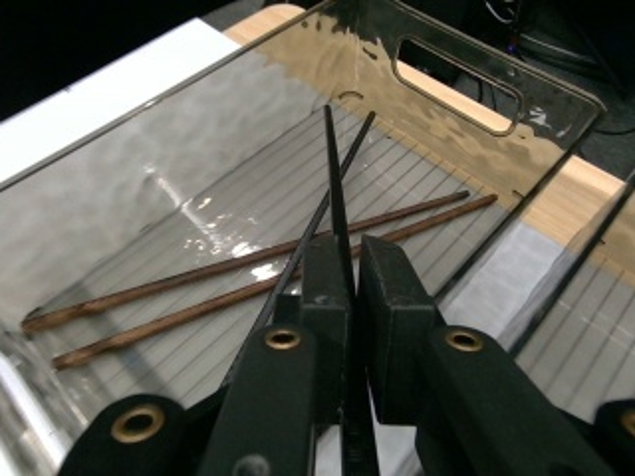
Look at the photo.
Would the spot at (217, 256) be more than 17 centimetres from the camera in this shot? yes
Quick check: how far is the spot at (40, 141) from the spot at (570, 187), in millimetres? around 341 millimetres
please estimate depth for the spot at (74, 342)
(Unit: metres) around 0.208 metres
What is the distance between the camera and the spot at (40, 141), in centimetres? around 28.2 centimetres
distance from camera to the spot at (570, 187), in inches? around 10.4 inches
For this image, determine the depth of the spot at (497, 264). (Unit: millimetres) around 238 millimetres
